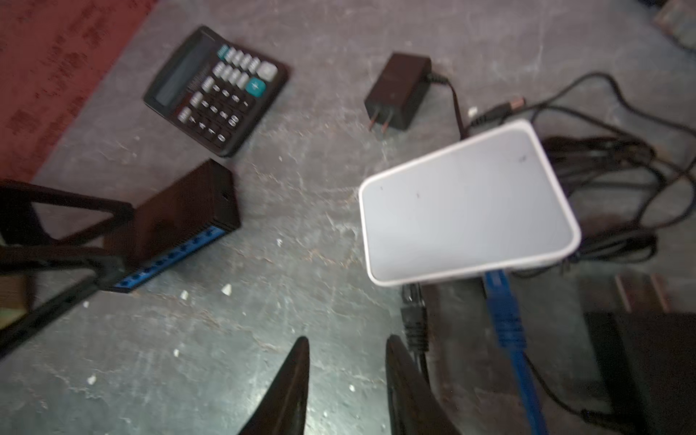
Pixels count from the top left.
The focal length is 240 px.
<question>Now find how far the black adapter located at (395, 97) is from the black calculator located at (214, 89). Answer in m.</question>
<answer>0.217 m</answer>
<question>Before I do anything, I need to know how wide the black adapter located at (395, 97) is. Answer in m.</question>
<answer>0.040 m wide.</answer>
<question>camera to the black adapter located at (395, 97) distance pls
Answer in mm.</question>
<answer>186 mm, roughly.</answer>
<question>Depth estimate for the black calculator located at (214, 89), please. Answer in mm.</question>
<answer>Maybe 281 mm.</answer>
